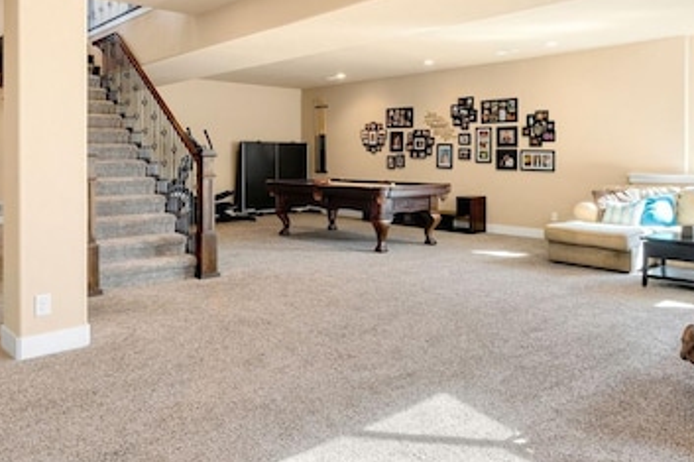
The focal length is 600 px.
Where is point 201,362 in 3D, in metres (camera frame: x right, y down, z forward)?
(-0.84, 0.75, 3.67)

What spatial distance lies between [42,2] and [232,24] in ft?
7.92

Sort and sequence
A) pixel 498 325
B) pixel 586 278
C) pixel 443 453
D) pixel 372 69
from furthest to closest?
1. pixel 372 69
2. pixel 586 278
3. pixel 498 325
4. pixel 443 453

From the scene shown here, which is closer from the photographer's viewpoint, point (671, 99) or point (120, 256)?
point (120, 256)

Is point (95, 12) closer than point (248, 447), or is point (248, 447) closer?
point (248, 447)

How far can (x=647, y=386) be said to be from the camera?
3.19m

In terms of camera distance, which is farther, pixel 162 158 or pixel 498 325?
pixel 162 158

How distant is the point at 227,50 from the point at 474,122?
4.47 metres

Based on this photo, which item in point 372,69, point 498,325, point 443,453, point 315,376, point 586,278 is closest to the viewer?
point 443,453

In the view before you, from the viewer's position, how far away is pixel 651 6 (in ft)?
17.8

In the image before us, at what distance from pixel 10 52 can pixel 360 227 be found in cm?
663

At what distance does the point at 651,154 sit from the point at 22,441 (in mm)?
7194

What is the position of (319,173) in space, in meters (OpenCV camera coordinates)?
(-0.54, -1.19, 12.15)

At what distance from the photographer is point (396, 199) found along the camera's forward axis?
7.46 metres

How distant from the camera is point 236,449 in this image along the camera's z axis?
8.60 feet

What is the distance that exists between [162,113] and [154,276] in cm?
216

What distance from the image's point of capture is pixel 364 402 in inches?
121

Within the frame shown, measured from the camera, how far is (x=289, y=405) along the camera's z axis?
9.97 ft

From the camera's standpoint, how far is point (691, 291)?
17.4ft

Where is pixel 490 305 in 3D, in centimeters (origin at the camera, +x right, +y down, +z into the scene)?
(116, 58, 486)

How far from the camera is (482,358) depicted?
12.0 feet

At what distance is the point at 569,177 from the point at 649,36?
2.16m

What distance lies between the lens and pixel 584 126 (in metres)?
7.98
